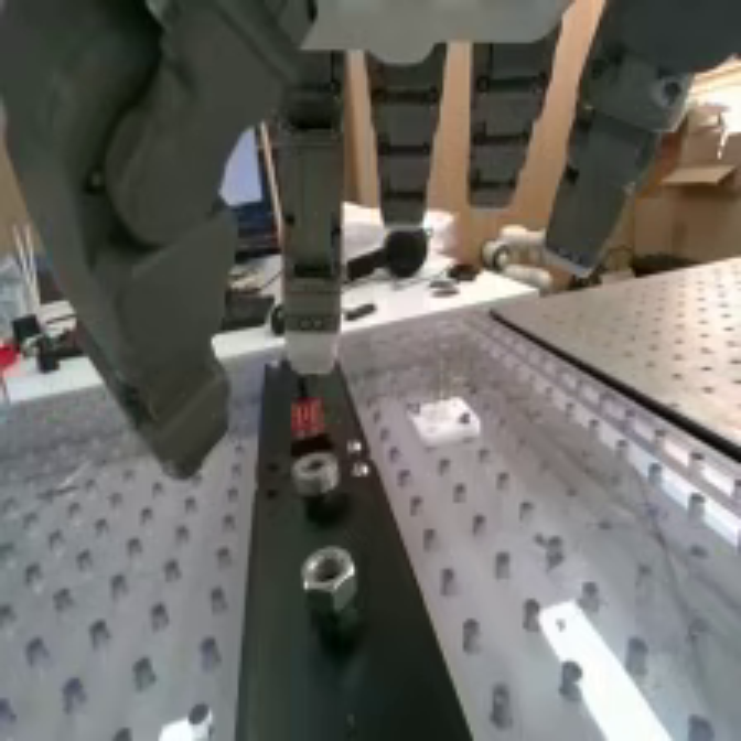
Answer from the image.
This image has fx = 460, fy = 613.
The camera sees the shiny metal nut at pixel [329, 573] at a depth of 6.7in.
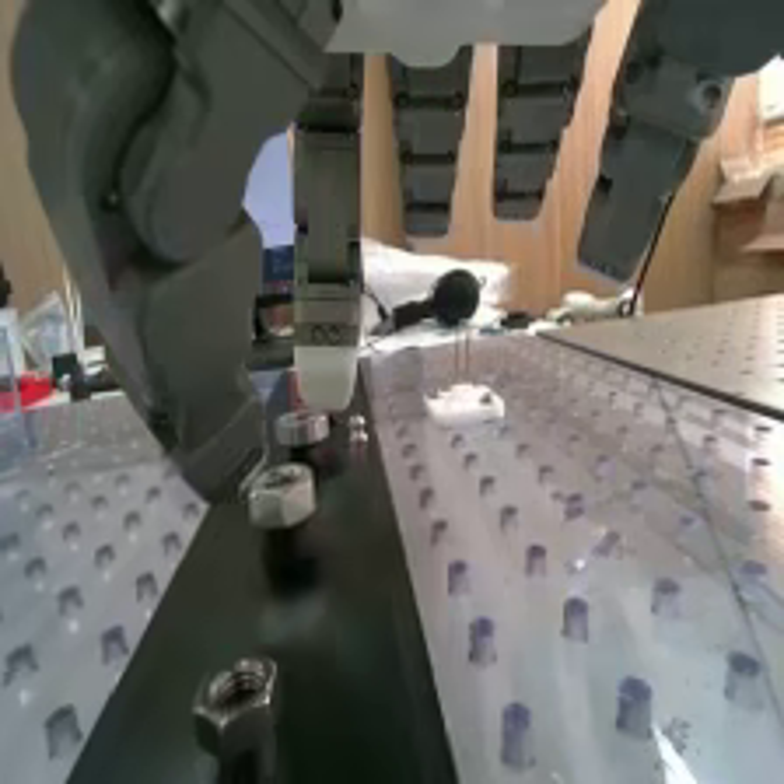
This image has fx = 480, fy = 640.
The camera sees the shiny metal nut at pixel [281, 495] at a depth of 5.4in.
